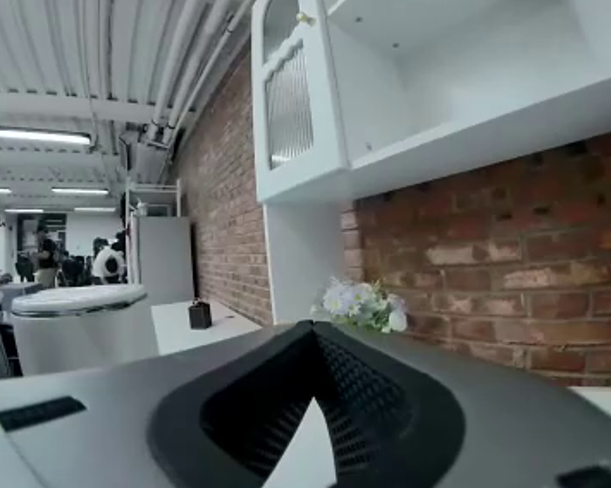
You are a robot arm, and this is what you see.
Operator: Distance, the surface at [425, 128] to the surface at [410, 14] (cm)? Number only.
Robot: 25.0
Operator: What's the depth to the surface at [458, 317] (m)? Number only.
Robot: 0.581
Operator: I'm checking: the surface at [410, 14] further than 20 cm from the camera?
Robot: yes
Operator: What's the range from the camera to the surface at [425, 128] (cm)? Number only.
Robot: 51.5
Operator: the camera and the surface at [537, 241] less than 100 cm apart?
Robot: yes
